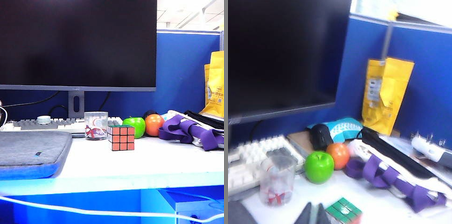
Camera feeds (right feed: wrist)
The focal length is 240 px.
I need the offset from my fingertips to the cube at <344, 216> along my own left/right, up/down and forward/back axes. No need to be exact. 2 cm to the right, 32 cm down, 24 cm forward
